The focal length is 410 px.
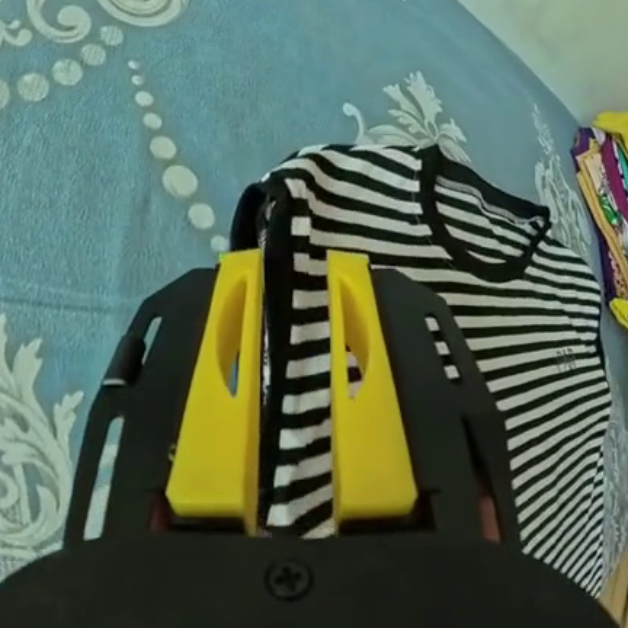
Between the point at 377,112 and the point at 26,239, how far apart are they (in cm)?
31.2

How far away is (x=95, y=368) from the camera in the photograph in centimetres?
18.7

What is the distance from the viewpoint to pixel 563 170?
700mm

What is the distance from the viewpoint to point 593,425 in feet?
1.768

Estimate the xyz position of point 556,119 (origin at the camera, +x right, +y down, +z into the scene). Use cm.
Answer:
(55.1, -41.7, 76.0)

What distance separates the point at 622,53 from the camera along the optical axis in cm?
65.9

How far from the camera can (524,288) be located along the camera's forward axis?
46.4 cm

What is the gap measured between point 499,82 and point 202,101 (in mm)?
565

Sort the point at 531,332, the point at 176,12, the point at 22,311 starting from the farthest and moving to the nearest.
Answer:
the point at 531,332 > the point at 176,12 > the point at 22,311

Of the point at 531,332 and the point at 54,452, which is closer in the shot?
the point at 54,452

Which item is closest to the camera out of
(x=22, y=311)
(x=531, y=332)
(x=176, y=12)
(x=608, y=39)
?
(x=22, y=311)

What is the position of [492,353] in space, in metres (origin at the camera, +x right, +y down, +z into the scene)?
(0.179, 0.042, 0.392)

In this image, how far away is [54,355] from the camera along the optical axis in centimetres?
17.5

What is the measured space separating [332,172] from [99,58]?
18.1 cm

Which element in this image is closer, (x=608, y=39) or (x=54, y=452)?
(x=54, y=452)

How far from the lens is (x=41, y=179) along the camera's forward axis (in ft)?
0.586

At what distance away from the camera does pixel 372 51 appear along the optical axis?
36.9cm

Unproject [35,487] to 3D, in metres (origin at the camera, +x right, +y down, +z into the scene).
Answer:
(-0.130, 0.087, 0.159)

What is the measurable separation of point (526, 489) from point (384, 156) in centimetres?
37.8

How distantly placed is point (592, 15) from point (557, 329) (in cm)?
65.7

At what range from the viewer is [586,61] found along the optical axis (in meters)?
0.707

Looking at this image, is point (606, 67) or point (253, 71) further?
point (606, 67)

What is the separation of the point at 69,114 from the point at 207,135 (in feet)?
0.293
